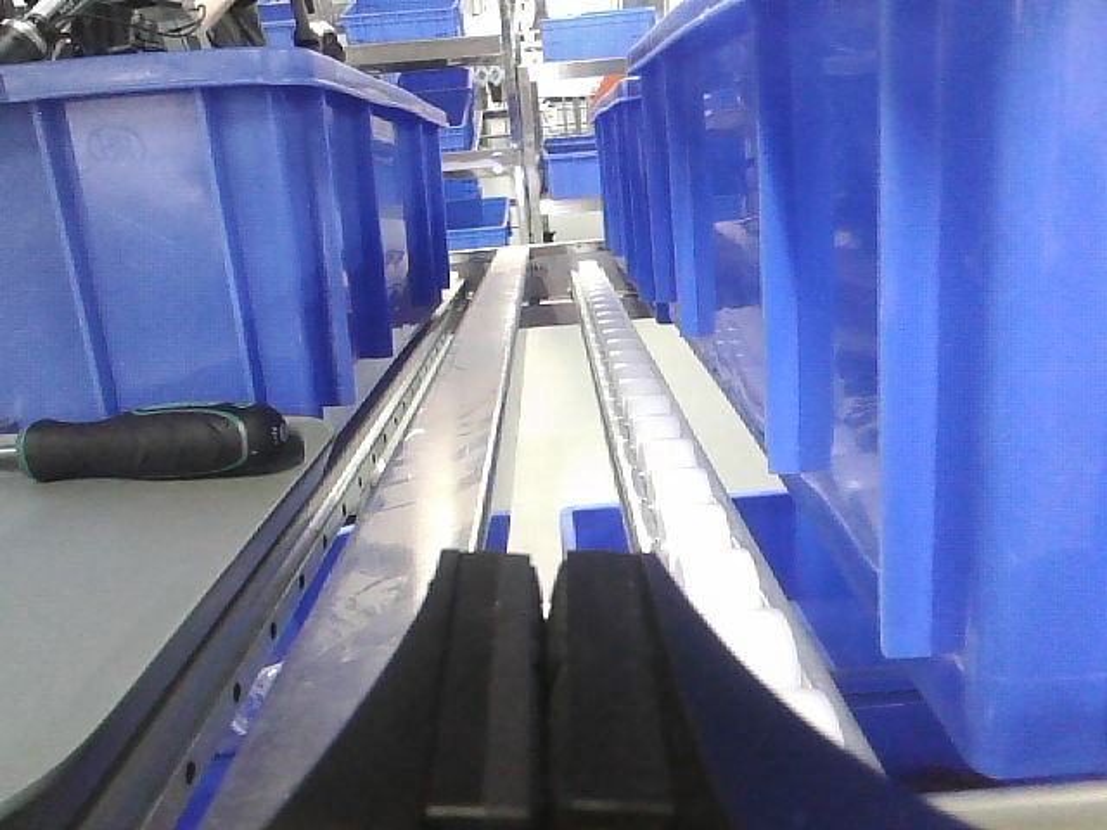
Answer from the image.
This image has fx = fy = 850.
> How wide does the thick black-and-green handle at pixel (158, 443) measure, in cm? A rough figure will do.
3 cm
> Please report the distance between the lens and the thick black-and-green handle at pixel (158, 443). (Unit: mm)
341 mm
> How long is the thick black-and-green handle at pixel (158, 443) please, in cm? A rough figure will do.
11 cm
